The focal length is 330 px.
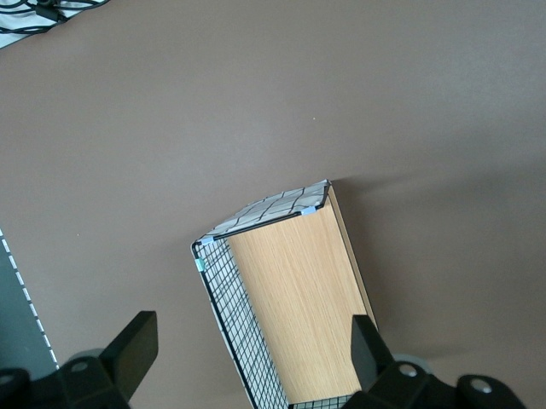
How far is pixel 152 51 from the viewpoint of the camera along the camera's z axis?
1.940ft

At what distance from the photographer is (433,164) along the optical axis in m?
0.54

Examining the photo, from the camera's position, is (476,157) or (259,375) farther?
(476,157)

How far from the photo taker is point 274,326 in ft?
1.69

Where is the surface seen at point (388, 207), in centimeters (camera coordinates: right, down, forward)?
(19.2, -0.3, 56.1)

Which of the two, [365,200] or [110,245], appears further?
[110,245]

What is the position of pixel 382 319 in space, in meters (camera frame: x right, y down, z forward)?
(0.194, 0.200, 0.597)

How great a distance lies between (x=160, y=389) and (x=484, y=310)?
2.156 ft

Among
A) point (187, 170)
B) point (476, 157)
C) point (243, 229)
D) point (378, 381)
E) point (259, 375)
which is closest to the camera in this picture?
point (378, 381)

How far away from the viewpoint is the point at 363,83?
538 mm

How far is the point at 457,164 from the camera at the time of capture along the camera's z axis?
1.749ft

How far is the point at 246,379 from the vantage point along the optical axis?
436 millimetres

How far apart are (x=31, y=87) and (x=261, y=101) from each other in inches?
18.07

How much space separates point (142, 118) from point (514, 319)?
0.75 meters

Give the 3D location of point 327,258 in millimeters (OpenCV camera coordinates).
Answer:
(73, 70, 470)

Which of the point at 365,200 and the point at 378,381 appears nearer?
the point at 378,381

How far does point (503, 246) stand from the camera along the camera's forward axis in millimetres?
544

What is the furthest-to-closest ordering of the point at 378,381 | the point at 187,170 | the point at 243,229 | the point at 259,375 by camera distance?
the point at 187,170 → the point at 259,375 → the point at 243,229 → the point at 378,381

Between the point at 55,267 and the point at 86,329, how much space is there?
0.486 ft

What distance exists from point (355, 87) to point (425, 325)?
0.43 metres

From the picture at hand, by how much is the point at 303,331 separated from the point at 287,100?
1.243 ft

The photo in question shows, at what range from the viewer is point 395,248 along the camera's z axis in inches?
22.43

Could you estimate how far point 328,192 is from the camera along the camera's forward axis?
48.2cm
